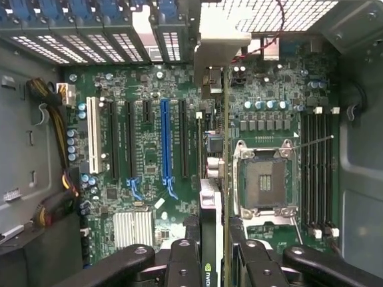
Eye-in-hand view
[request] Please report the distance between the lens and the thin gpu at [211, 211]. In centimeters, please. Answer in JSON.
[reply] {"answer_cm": 13.2}
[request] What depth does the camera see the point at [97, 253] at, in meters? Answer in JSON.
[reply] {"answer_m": 0.312}
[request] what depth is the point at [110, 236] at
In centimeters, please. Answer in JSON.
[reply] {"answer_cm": 31.2}
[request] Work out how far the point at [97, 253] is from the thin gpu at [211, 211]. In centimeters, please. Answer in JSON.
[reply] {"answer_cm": 23.8}
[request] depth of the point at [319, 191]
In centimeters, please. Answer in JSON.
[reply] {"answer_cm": 30.9}
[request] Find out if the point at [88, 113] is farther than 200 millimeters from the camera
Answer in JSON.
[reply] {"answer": true}
